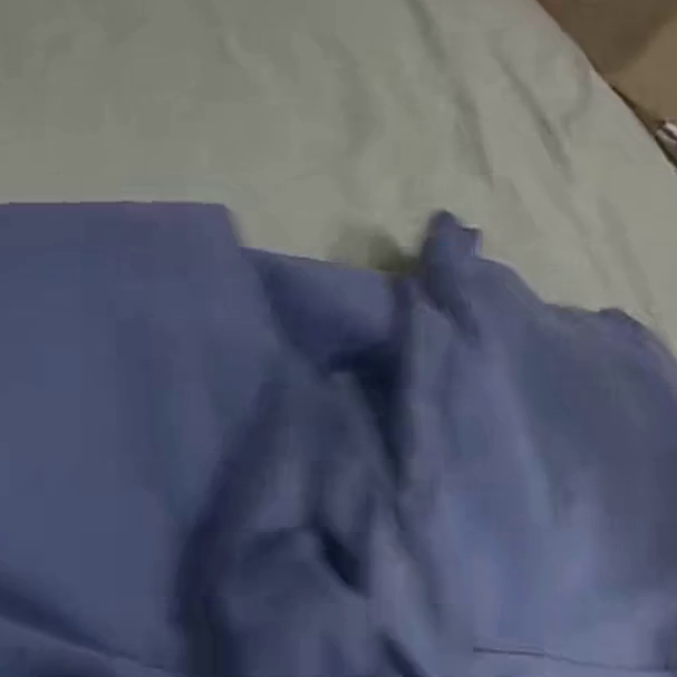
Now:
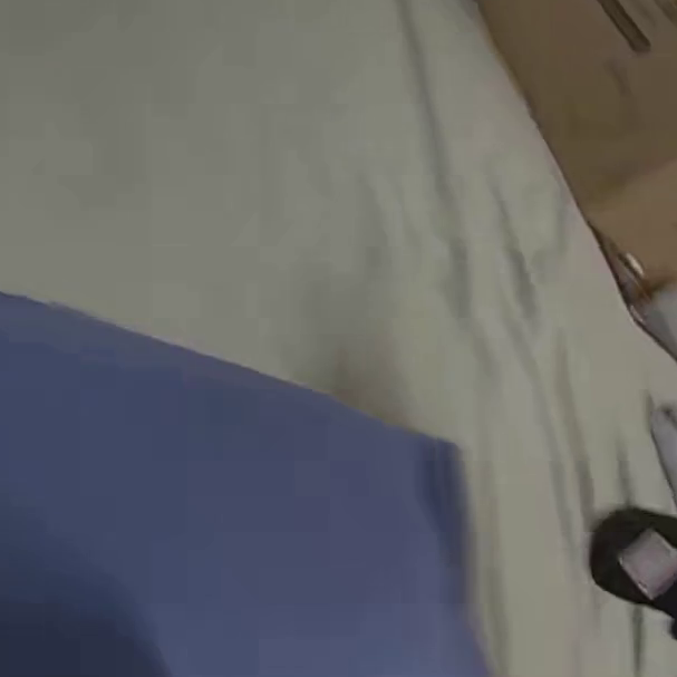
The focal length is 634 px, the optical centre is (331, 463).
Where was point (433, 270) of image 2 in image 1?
[440, 126]
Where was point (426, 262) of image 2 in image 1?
[430, 118]
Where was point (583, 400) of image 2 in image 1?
[648, 258]
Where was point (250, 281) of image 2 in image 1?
[203, 145]
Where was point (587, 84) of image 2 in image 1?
out of view
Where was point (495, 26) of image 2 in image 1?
out of view
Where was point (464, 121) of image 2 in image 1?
out of view
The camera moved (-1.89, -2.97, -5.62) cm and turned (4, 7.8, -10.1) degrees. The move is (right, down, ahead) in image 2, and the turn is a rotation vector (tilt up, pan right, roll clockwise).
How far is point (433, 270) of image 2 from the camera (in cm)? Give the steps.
Match in image 1: (440, 126)
Lens distortion: too large to triangulate
Depth by eye ≈ 38.5 cm
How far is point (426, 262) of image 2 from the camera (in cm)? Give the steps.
Match in image 1: (430, 118)
Lens distortion: too large to triangulate
Depth by eye ≈ 38.1 cm
